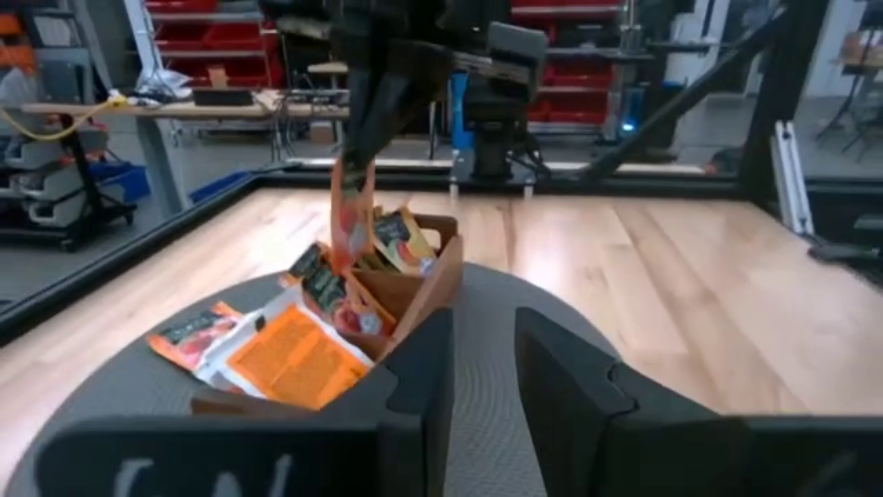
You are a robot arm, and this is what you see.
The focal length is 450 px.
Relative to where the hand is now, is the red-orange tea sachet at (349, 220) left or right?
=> Left.
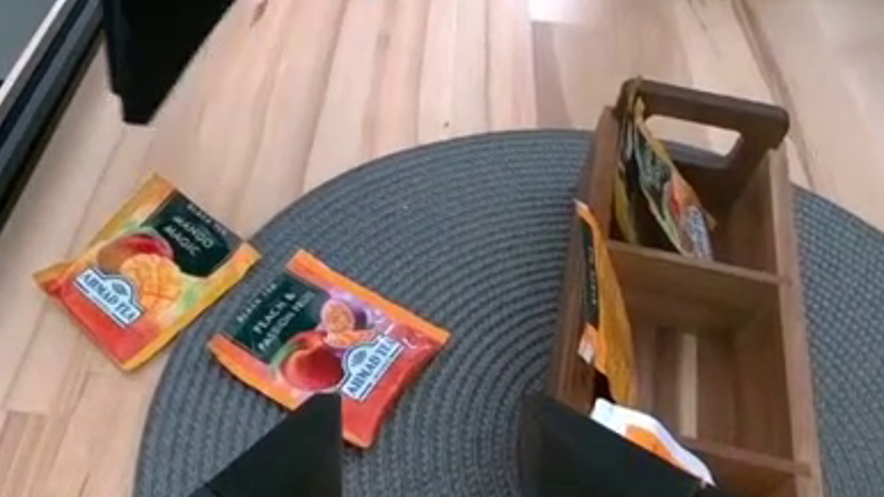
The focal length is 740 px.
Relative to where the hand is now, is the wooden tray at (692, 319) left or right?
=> Right.
